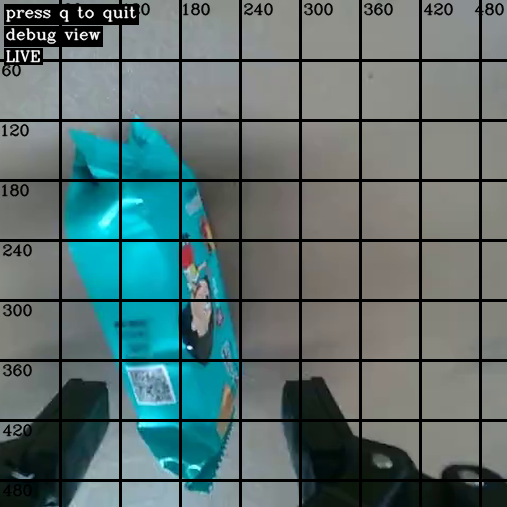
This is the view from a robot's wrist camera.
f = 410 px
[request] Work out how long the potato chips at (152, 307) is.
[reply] around 12.2 cm
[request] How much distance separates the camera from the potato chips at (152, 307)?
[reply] around 12.6 cm
